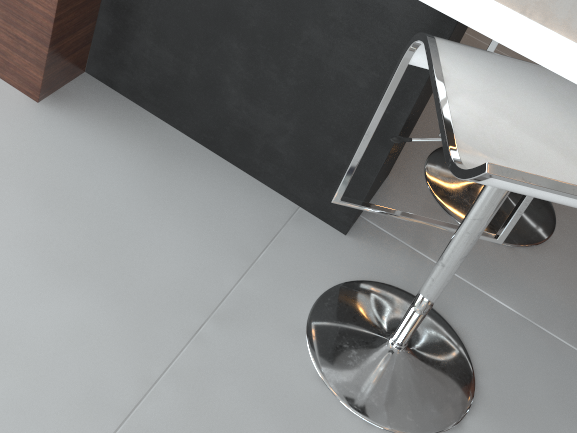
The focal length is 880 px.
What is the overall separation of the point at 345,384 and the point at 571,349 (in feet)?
1.88

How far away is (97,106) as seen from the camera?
6.71ft

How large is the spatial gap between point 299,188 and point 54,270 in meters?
0.59

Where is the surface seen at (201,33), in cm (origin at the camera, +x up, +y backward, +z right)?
(40, -189, -19)

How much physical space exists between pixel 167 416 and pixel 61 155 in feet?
2.09

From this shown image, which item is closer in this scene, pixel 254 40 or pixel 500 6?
pixel 500 6

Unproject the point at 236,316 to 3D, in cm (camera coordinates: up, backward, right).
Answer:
(-19, -176, -10)

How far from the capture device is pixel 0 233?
5.60ft

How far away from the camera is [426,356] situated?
1827mm

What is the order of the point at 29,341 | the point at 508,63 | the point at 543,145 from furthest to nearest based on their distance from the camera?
the point at 29,341 → the point at 508,63 → the point at 543,145

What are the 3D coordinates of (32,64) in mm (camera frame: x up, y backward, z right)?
(337, -1927, -575)

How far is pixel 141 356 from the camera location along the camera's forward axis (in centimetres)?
163

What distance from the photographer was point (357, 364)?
1763 mm

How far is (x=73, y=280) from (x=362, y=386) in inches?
22.8

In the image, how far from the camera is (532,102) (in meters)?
1.41

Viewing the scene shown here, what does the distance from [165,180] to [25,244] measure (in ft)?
1.20

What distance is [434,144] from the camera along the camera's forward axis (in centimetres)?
237

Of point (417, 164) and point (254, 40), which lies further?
point (417, 164)

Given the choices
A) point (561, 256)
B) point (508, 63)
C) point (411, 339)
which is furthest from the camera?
point (561, 256)

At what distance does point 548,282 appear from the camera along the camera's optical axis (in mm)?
2136

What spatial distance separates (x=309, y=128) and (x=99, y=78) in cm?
56

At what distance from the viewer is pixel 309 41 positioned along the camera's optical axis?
1.78 m

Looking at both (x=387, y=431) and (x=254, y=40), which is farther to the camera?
(x=254, y=40)
